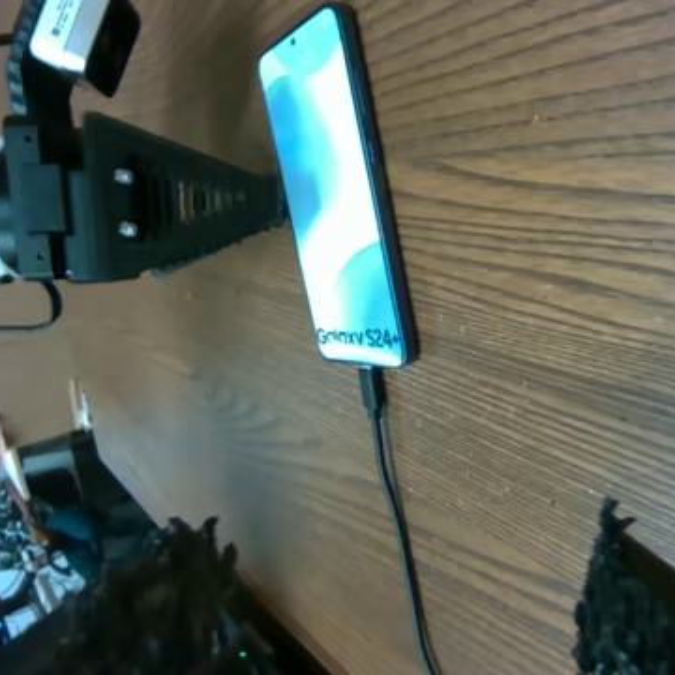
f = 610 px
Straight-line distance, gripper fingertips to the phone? 24 cm
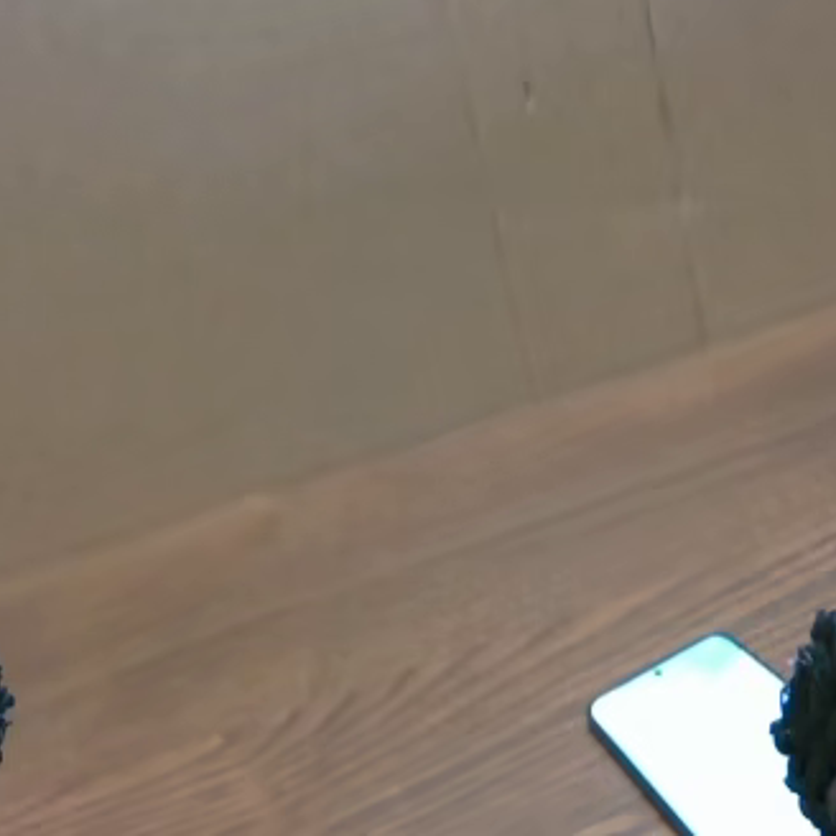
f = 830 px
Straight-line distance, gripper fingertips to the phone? 29 cm
